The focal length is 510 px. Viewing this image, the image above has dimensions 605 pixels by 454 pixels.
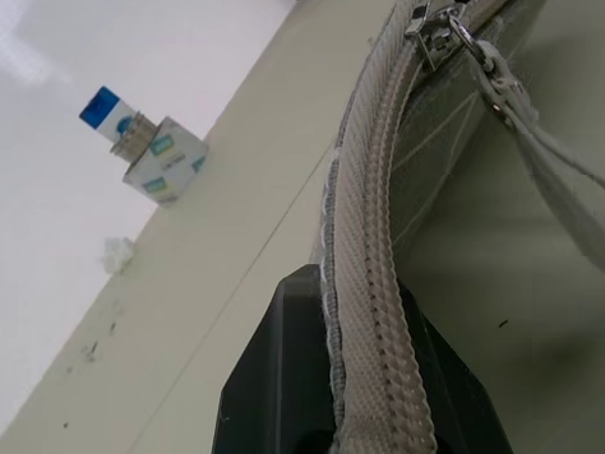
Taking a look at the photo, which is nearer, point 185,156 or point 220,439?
point 220,439

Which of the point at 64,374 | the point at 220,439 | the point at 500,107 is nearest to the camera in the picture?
the point at 220,439

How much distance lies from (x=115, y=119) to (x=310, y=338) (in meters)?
0.558

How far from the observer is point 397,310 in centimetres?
6.4

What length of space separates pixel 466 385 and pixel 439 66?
0.165 ft

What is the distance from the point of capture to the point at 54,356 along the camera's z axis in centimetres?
66.7

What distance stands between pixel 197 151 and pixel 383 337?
1.833 ft

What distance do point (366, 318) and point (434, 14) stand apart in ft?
0.165

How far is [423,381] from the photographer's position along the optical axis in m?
0.062

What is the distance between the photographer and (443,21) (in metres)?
0.081

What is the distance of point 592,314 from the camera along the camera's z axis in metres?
0.122

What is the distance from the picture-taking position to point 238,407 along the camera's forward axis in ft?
0.202

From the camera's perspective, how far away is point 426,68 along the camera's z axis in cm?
8.2

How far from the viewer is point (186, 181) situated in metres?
0.591

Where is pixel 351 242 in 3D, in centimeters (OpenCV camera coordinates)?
(0.6, 0.2, 6.6)

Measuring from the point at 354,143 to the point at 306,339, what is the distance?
2.8 cm

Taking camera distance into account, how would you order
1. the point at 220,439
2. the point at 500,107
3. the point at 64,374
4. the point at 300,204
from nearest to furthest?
the point at 220,439
the point at 500,107
the point at 300,204
the point at 64,374

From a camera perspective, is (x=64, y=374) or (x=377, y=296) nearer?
(x=377, y=296)

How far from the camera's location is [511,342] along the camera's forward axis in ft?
0.445

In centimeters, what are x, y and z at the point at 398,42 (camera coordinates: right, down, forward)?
(1.5, -2.9, 8.0)

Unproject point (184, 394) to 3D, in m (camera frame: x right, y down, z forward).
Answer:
(-0.069, 0.098, 0.292)
